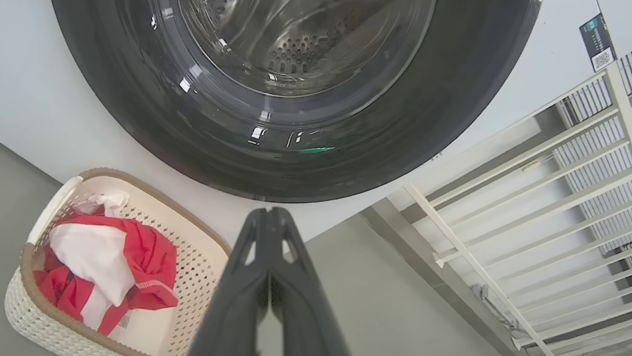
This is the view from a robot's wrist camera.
| the white slatted rack at (560, 196) → point (375, 22) length (m) | 1.58 |
| depth of the white slatted rack at (560, 196) (m) | 1.64 |
| line length point (310, 141) to point (544, 274) (m) | 1.88 |
| real distance point (463, 23) to point (593, 224) (m) | 1.70 |
| deeper of point (375, 22) and point (544, 274) | point (544, 274) |
| nearest to cam (point (463, 23)|point (539, 131)) | point (463, 23) |
| sensor-to-point (310, 141) distance (m) | 0.50 |
